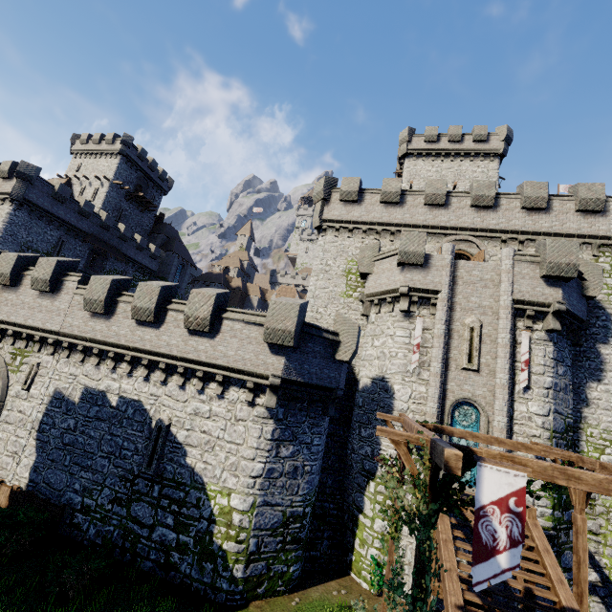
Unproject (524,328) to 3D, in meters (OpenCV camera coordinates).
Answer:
(10.96, 1.13, 15.34)

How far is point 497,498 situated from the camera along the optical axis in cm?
561

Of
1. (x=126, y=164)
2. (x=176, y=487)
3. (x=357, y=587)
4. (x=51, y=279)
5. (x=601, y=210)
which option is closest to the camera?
(x=176, y=487)

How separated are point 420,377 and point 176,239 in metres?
50.8

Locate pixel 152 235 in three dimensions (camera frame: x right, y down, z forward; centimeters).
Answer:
(-2702, -1237, 5388)

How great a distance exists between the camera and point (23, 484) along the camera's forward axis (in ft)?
47.6

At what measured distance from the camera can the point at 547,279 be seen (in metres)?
15.3

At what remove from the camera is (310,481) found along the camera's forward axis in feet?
44.9

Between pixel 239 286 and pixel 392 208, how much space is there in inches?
1858

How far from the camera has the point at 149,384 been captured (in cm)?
1451

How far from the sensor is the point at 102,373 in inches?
600

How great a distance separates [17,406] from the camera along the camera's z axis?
15.8 metres

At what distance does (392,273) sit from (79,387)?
17589 mm

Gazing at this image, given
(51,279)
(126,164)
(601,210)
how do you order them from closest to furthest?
(51,279), (601,210), (126,164)

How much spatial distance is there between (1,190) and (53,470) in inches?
1215

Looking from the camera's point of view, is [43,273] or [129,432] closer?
[129,432]

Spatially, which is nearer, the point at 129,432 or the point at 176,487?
the point at 176,487

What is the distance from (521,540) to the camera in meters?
5.38

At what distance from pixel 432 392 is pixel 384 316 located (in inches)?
194

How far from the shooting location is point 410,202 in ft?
71.7

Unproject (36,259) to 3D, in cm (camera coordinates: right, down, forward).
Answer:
(-1615, -278, 1836)

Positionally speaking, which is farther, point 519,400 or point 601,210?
point 601,210

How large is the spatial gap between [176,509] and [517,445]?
44.6 feet
